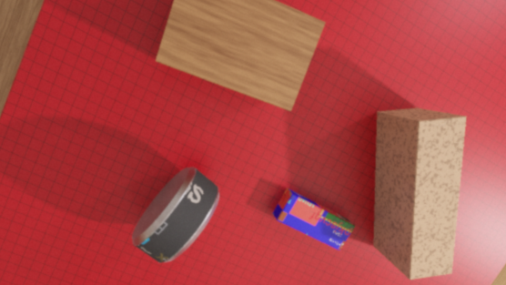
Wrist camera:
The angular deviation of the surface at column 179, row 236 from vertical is 90°.
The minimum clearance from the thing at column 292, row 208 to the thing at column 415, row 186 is 1.2 in.
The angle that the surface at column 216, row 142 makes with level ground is 0°.
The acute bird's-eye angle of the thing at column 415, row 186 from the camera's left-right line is 86°.
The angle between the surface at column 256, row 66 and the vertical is 90°.
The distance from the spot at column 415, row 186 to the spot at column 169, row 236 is 8.4 in.
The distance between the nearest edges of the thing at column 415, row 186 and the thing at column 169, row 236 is 6.6 in.
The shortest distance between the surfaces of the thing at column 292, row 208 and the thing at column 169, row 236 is 2.8 in.
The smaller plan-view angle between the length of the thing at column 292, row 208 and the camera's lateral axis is 29°.
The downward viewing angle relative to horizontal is 75°.
